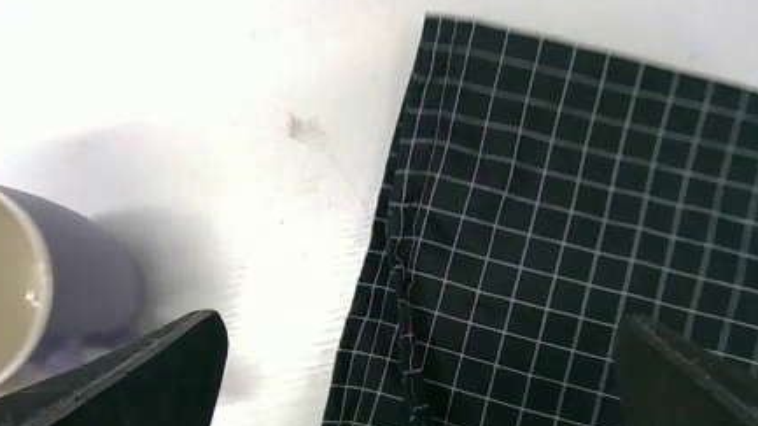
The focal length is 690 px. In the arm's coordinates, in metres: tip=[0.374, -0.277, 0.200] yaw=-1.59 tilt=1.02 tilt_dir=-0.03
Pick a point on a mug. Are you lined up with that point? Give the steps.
Mug: pixel (9, 283)
Going straight down, the gripper lands at: (423, 336)
Error right in the picture: about -0.181 m
Error up in the picture: about 0.021 m
Picture right, in the arm's axes = (cos(yaw), sin(yaw)) = (cos(-1.59), sin(-1.59)) = (-0.019, -1.000)
Picture up, in the arm's axes = (-sin(yaw), cos(yaw)) = (1.000, -0.019)
Move = error right * picture right + error up * picture up = -0.181 * (-0.019, -1.000) + 0.021 * (1.000, -0.019) = (0.024, 0.181) m
Goal = tip + move = (0.374, -0.277) + (0.024, 0.181) = (0.398, -0.096) m
Distance to move = sqrt(0.024^2 + 0.181^2) = 0.183 m
Lined up (within 0.02 m)? 0.183 >= 0.02, so no
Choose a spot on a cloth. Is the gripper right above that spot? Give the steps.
Cloth: pixel (569, 190)
Going straight down, the gripper lands at: (423, 336)
Error right in the picture: about 0.071 m
Error up in the picture: about 0.071 m
Picture right, in the arm's axes = (cos(yaw), sin(yaw)) = (cos(-1.59), sin(-1.59)) = (-0.019, -1.000)
Picture up, in the arm's axes = (-sin(yaw), cos(yaw)) = (1.000, -0.019)
Move = error right * picture right + error up * picture up = 0.071 * (-0.019, -1.000) + 0.071 * (1.000, -0.019) = (0.070, -0.072) m
Goal = tip + move = (0.374, -0.277) + (0.070, -0.072) = (0.444, -0.349) m
Distance to move = sqrt(0.070^2 + (-0.072)^2) = 0.100 m
Lined up (within 0.02 m)? 0.100 >= 0.02, so no
